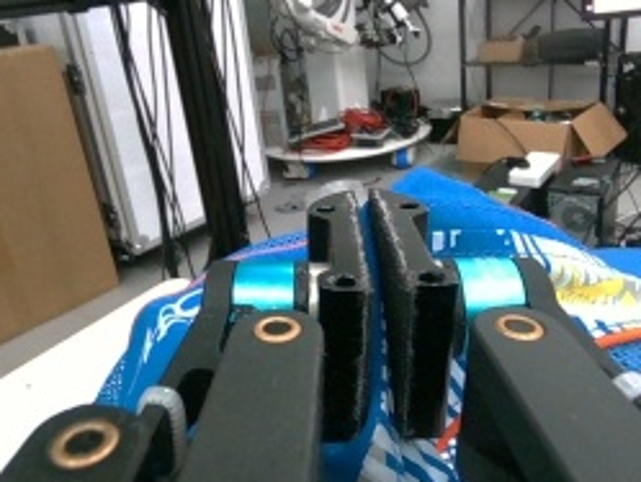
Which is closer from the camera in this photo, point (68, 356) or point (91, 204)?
point (68, 356)

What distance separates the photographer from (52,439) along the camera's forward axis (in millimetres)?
54

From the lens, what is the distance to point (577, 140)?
7.759ft

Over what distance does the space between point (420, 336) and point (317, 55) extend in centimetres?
303.3

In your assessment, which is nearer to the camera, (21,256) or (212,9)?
(212,9)

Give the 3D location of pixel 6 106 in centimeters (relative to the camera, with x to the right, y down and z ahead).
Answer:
(-95.9, -40.9, 165.9)

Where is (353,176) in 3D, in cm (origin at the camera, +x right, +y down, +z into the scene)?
(17.5, -34.2, 295.4)

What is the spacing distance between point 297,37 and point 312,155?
62.3 cm

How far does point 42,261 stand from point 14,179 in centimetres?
29.3

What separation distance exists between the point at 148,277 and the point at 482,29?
235.4 cm

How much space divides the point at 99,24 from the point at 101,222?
0.665m

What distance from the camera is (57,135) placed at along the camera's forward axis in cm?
177.8

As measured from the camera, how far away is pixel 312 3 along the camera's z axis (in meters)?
2.733

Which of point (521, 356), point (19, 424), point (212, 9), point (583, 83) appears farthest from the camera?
point (583, 83)

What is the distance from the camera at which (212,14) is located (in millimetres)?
1325

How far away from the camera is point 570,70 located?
9.565 feet

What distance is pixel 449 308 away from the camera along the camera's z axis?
0.082m

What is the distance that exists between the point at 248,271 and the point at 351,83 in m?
3.055

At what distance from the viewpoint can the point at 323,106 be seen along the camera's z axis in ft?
10.064

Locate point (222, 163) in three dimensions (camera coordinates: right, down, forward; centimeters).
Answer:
(-25.1, -19.9, 142.3)

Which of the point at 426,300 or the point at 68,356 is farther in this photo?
the point at 68,356

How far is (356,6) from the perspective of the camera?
9.516 ft

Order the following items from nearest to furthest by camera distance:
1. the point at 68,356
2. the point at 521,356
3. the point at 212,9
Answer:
the point at 521,356 < the point at 68,356 < the point at 212,9
